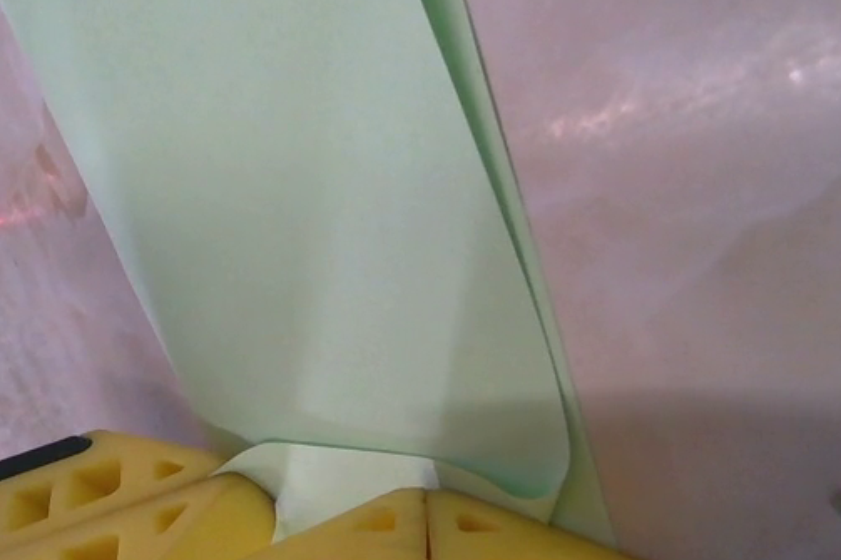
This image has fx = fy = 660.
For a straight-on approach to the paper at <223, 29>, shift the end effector 0.027 meters to the left and 0.064 meters up.
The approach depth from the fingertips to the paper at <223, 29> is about 0.023 meters.
